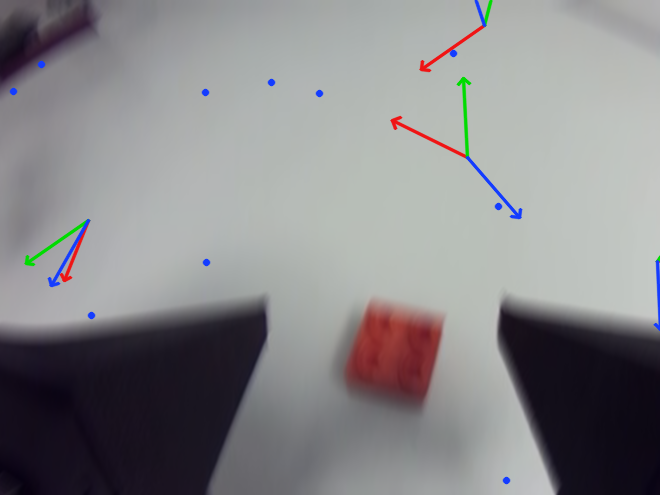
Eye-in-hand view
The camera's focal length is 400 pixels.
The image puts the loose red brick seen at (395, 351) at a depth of 0.147 m.
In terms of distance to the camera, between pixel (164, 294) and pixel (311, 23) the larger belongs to pixel (311, 23).
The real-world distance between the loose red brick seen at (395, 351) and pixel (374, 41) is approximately 0.309 m.
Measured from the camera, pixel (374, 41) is 0.345 m away.
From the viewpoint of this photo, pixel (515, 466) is 0.128 m away.
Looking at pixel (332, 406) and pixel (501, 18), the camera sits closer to pixel (332, 406).
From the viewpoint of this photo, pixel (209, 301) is 0.192 m away.
